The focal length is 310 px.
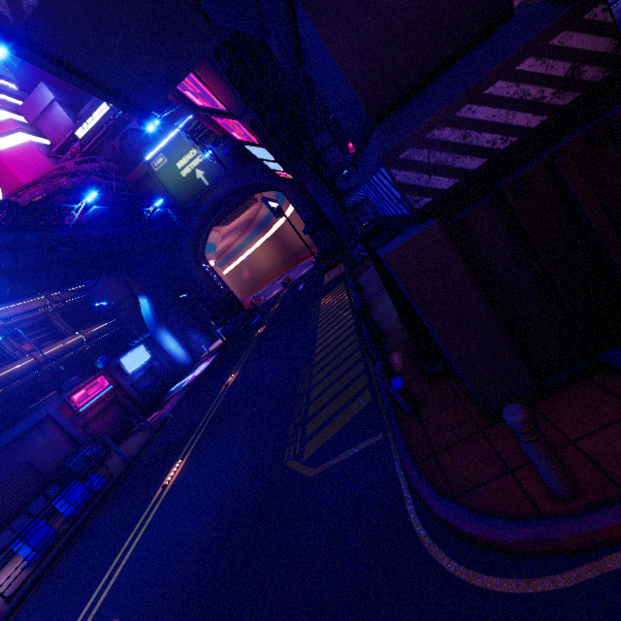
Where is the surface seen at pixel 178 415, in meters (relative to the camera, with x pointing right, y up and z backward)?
(-7.27, -5.78, -17.05)

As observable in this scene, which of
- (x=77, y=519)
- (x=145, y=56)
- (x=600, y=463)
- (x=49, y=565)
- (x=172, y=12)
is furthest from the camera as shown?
(x=77, y=519)

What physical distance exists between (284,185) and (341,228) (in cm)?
746

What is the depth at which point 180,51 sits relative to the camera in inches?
224

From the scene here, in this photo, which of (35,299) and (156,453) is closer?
(156,453)

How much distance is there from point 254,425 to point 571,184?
9040 mm

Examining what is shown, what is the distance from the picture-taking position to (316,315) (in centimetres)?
1616

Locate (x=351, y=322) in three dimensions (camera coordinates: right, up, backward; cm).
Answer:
(156, -46, -1178)

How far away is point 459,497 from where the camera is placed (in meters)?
3.61

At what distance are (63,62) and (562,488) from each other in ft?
26.3

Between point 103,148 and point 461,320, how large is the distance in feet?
139

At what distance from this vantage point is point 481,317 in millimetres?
3771

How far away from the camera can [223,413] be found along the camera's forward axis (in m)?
12.3

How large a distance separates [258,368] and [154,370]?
18722 millimetres

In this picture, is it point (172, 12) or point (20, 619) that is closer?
point (172, 12)

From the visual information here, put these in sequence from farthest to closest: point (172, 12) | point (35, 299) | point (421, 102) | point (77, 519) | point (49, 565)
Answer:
point (35, 299) → point (77, 519) → point (49, 565) → point (172, 12) → point (421, 102)

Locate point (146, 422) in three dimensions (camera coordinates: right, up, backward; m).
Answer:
(-8.94, -6.09, -16.88)

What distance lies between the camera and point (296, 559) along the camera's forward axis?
454 centimetres

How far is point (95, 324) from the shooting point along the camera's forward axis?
3206cm

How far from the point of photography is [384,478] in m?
4.75

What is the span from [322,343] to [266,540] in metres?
7.31

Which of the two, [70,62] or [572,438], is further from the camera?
[70,62]

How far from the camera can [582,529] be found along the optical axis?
2711mm
